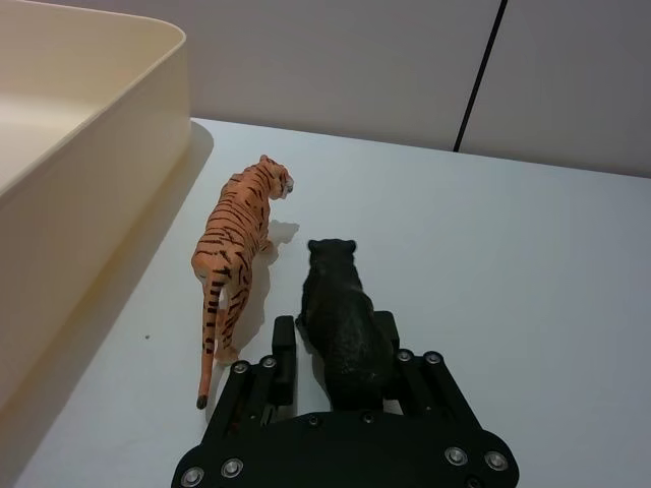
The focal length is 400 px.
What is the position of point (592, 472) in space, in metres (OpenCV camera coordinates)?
(0.106, 0.091, 0.158)

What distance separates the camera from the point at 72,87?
1.007ft

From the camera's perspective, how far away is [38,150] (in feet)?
0.934

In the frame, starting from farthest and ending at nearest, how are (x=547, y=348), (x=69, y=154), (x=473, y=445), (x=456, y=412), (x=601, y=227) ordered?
(x=601, y=227)
(x=547, y=348)
(x=69, y=154)
(x=456, y=412)
(x=473, y=445)

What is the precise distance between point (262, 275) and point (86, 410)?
0.331 feet

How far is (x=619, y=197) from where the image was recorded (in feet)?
1.018

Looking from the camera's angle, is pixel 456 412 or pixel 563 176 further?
pixel 563 176

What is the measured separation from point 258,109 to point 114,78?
11.1 cm

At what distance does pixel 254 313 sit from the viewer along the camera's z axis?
0.202 meters

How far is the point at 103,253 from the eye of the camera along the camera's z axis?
0.195 meters

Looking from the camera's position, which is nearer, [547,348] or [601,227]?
[547,348]

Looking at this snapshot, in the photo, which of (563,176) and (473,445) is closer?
(473,445)

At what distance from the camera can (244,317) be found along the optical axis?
19.8 centimetres

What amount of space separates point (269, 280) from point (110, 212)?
3.37 inches

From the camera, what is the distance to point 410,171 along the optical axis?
1.029 ft

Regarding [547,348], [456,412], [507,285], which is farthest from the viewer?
[507,285]

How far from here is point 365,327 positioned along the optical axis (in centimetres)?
14.6

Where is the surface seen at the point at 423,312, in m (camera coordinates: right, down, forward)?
(0.053, 0.036, 0.213)

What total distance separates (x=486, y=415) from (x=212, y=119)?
0.307m

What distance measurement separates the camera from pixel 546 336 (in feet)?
0.679

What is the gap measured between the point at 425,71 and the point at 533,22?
76 mm

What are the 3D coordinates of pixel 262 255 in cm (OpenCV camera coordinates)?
(-3.6, 0.7, 23.3)

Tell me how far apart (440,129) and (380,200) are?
3.96 inches
